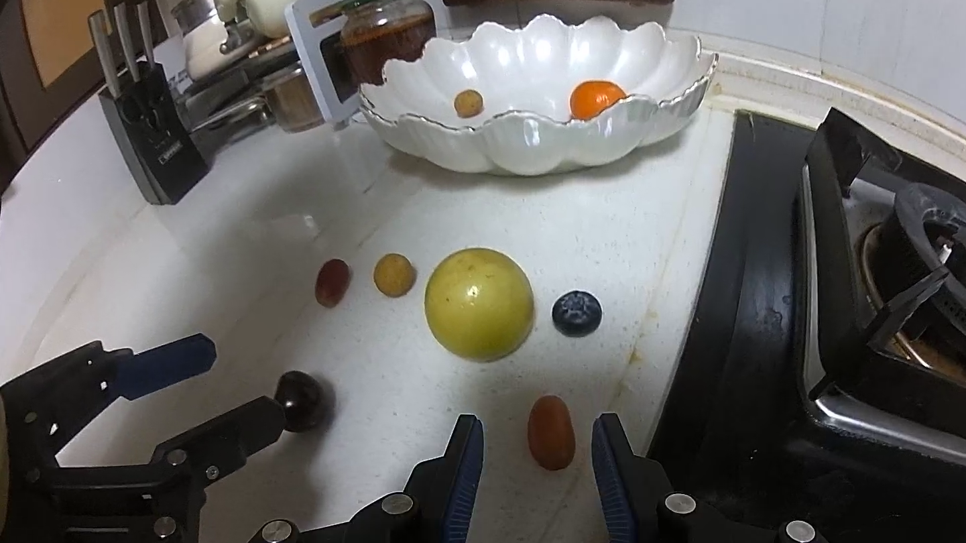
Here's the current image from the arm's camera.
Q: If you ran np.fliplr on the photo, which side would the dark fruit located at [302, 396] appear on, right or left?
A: right
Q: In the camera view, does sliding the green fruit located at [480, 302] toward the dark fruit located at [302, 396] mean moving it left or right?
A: left
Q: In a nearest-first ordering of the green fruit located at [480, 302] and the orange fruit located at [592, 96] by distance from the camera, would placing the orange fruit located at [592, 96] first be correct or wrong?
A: wrong
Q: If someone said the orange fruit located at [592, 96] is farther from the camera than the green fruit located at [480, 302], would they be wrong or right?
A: right
